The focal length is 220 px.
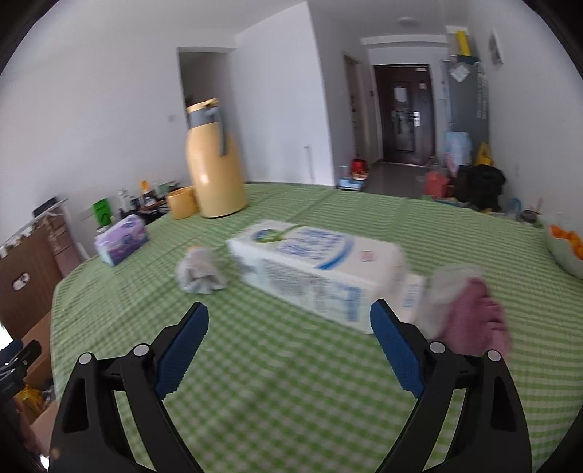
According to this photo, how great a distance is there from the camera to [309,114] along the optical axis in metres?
2.49

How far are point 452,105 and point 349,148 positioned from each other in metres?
1.64

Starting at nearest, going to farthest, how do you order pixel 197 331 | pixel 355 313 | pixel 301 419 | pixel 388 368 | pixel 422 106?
pixel 197 331 < pixel 301 419 < pixel 388 368 < pixel 355 313 < pixel 422 106

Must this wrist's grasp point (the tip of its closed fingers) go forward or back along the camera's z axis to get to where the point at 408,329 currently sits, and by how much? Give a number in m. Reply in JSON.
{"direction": "back", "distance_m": 0.049}

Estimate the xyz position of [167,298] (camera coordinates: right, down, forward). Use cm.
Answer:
(-18.8, 8.9, 30.1)

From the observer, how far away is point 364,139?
354.4 centimetres

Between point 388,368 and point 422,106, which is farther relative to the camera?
point 422,106

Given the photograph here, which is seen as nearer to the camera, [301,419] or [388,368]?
[301,419]

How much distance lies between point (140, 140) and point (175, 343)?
2.74 metres

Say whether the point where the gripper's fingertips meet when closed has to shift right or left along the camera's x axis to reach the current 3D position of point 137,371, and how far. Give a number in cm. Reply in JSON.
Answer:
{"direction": "left", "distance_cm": 5.3}

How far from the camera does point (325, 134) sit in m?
2.52

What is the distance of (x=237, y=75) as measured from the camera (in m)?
2.74

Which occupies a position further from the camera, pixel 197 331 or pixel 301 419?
pixel 301 419

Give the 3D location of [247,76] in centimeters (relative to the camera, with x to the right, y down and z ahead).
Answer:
(-63.8, -247.8, 266.1)

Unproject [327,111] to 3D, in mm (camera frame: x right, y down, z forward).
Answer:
(458, -1573, 2383)

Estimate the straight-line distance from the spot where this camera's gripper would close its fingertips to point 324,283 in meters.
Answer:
0.09

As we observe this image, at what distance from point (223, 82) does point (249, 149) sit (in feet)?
4.39

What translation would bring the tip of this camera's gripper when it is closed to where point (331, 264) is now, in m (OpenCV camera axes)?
(0.038, -0.014, 0.083)

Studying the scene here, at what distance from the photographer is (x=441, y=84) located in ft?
8.73

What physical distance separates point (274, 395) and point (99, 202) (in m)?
2.49

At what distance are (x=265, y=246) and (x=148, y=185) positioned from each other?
2.30 meters

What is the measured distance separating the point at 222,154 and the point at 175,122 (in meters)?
2.46

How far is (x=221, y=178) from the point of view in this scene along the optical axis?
0.53 m

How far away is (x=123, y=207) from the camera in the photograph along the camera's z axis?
1656mm

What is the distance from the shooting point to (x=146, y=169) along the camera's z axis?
6.868ft

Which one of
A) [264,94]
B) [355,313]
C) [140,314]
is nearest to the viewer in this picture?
[355,313]

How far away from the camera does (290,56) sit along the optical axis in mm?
2156
